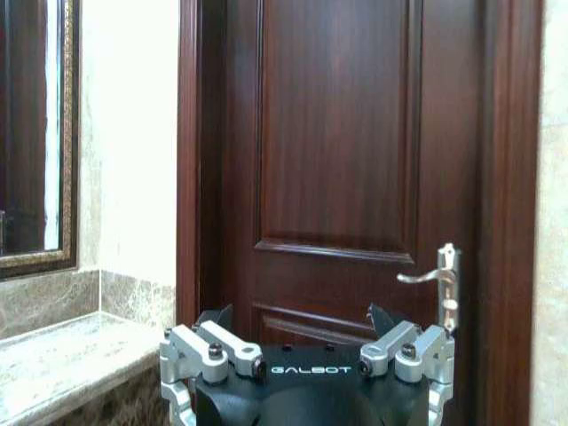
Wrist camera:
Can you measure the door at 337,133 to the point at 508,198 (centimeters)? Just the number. 37.6
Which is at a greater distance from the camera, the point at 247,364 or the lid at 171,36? Not in the image
